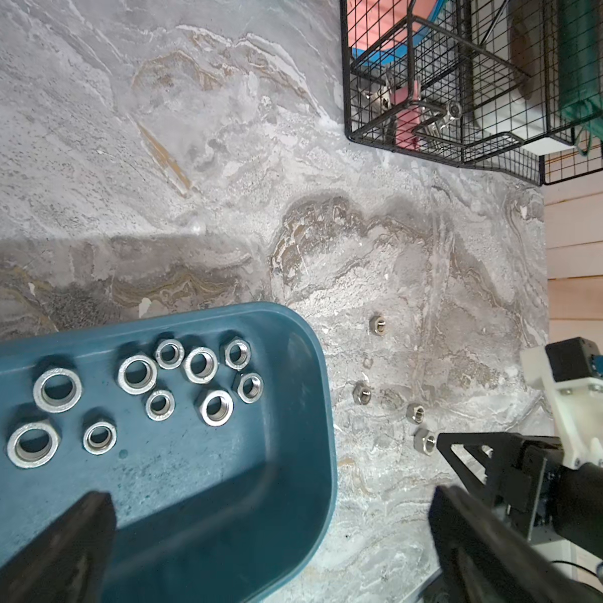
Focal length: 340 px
> What two moves in the plane perpendicular to the gripper's axis would put the TCP in line with the teal storage box at [195, 501] in cm? Say it as you would aloud.
left: five centimetres / down: fourteen centimetres
> How far forward until the jaws are level with the teal storage box at [195, 501] in cm? Say it as you would aloud.
nine centimetres
